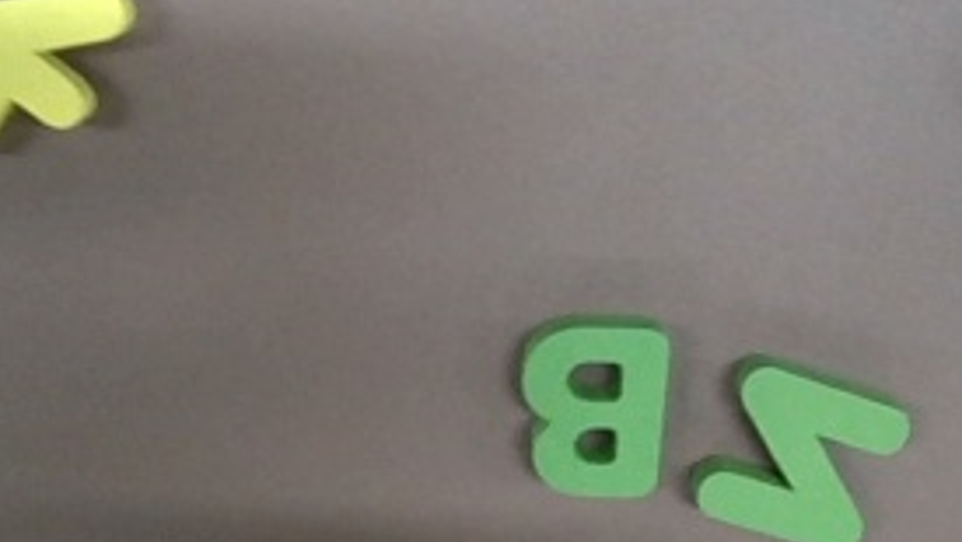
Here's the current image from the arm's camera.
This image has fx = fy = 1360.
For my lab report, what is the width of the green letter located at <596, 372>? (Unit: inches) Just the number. 0.9
